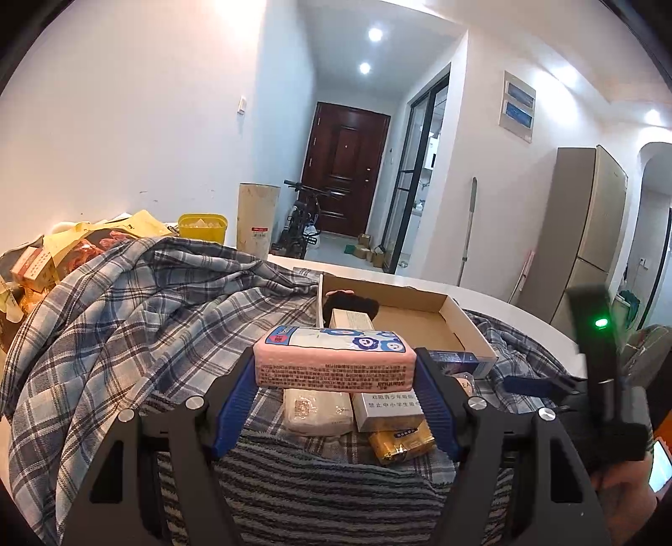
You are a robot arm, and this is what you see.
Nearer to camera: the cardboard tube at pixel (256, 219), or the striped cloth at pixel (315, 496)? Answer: The striped cloth
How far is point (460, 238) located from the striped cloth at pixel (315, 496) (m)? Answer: 1.752 meters
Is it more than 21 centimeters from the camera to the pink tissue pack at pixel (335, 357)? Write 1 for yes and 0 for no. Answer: 0
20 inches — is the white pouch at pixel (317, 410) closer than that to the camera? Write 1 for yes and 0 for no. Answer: 1
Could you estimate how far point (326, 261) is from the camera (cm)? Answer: 299.2 centimeters
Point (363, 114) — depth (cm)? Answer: 354.5 centimeters
